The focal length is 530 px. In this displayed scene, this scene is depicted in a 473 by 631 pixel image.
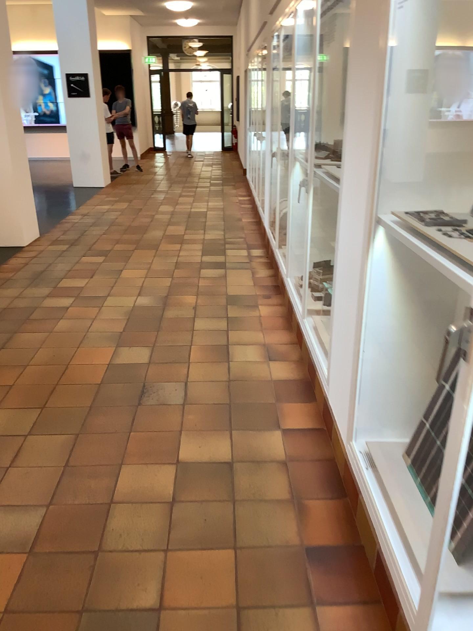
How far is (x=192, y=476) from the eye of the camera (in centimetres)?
233

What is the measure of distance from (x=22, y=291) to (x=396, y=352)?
11.3 ft

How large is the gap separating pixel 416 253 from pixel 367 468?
942mm

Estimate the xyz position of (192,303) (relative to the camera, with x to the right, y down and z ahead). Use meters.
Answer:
(-0.35, -0.04, 4.25)

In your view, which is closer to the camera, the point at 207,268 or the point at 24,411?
the point at 24,411

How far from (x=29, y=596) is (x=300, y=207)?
3341 mm

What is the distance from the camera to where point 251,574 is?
1.83 meters

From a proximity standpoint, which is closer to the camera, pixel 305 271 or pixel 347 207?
pixel 347 207

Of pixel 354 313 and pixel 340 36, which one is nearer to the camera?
pixel 354 313

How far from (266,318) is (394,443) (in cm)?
193

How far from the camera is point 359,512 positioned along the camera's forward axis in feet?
6.60

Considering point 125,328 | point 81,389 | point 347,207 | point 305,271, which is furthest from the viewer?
point 305,271

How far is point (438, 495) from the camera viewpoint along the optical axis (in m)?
1.31

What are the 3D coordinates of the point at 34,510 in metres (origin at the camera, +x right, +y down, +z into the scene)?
(-0.81, 0.82, 2.13)

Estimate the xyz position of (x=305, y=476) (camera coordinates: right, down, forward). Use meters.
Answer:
(0.31, 0.74, 2.33)

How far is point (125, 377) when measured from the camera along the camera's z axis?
3.18 m

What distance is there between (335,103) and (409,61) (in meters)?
2.11

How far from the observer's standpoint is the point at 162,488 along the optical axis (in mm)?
2254

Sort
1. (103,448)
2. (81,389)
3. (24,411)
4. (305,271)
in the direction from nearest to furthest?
(103,448), (24,411), (81,389), (305,271)

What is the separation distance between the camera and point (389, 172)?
1.90 m

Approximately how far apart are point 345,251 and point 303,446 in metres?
1.01

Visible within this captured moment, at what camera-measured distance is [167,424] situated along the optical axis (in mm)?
2705

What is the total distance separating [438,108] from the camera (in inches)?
68.3
